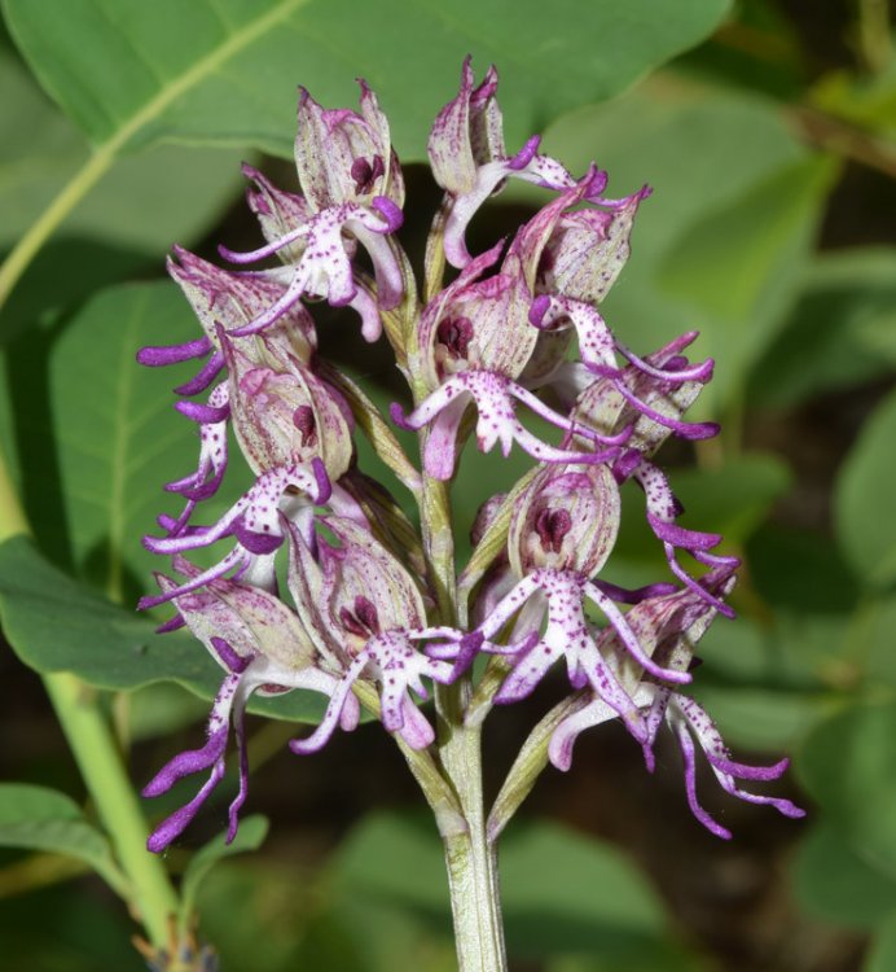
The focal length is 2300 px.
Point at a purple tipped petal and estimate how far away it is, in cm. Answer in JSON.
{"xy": [187, 763], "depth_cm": 19.7}
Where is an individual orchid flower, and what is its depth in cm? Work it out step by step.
Location: (249, 670)
Endpoints: (161, 849), (259, 590)
Size in pixels = √((259 - 161)² + (849 - 590)²) = 277 px
Real size ≈ 2.4 cm
Depth = focal length × real size / size in pixels = 2300 × 2.4 / 277 = 19.9 cm
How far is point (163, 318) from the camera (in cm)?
28.6
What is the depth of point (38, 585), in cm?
23.9
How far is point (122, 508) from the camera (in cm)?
27.7
